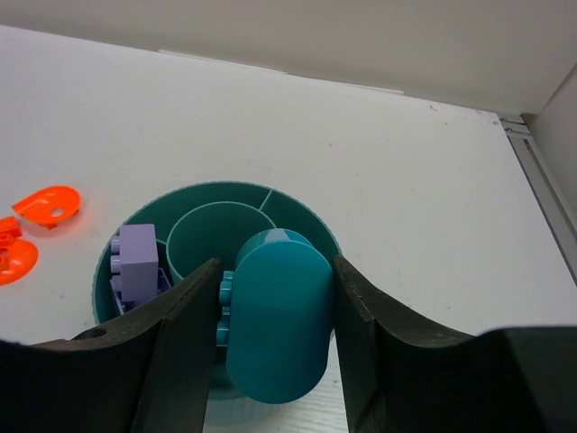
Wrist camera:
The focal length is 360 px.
Suppose the robot wants the round teal plastic compartment dish @ [163, 212] dead centre in its view. Should it rotate the camera right or left? left
Suppose the purple brick @ [135, 262] gets flicked horizontally so it leaves the picture as soon as possible. Does it go left or right? left
If a pointer moved straight across the picture from left to right, would it pass the rounded teal plastic lego brick @ [281, 302] before the purple brick @ [135, 262]? no
